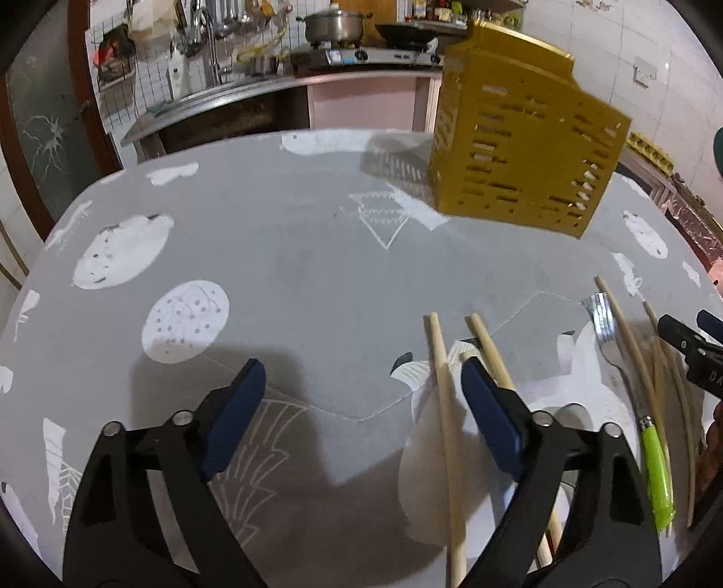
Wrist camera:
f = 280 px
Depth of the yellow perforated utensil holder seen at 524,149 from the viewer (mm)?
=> 157mm
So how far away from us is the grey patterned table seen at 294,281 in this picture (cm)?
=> 15.9cm
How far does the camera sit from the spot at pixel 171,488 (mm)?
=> 40mm
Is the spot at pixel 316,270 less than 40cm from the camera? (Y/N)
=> Y
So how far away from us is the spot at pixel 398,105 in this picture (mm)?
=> 1036mm
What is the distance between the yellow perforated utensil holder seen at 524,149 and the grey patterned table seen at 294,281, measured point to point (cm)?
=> 18.2cm
